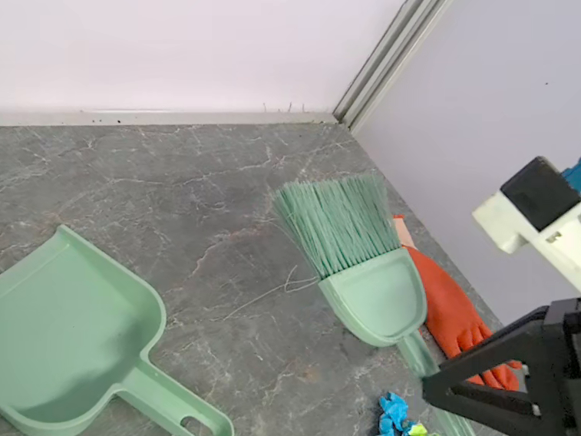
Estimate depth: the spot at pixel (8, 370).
Its depth is about 31.6 centimeters.
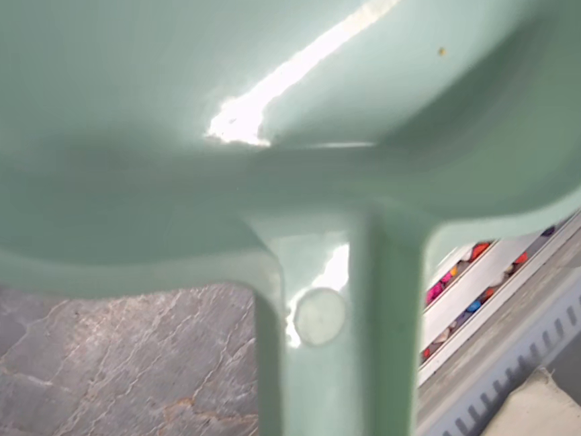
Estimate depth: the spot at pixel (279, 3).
Its depth is about 7.6 centimeters.
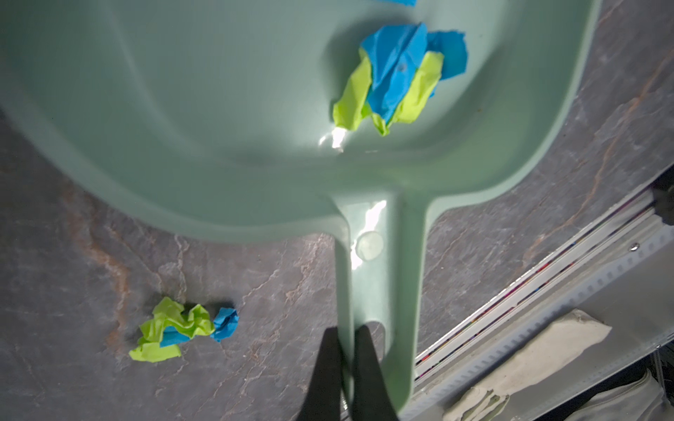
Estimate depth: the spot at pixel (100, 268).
Its depth is about 11.9 centimeters.
